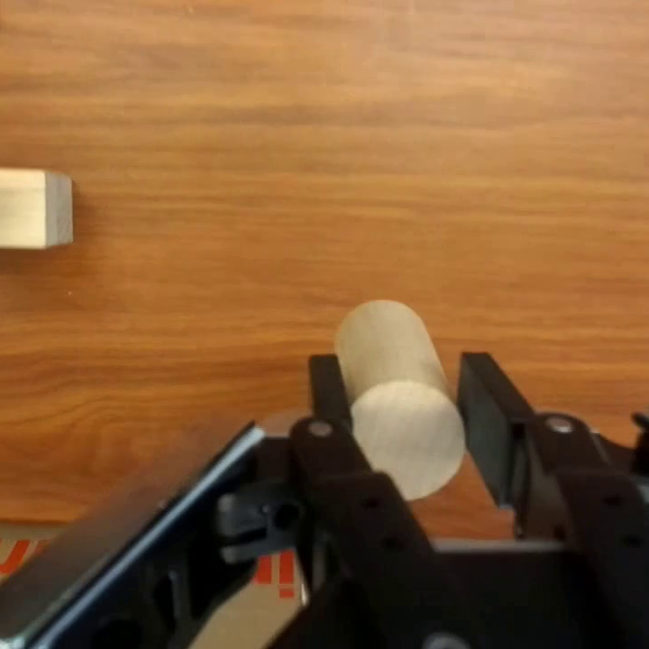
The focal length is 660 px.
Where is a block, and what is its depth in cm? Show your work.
Position in the image: (22, 205)
Edge pixels: (11, 247), (14, 168)
Size in the image = sqrt((14 - 11)^2 + (247 - 168)^2) = 79 px
Actual size: about 3.0 cm
Depth = focal length * actual size / size in the image = 660 * 3.0 / 79 = 25.1 cm
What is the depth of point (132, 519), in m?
0.098
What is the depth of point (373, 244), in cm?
30.6
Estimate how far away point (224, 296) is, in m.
0.309
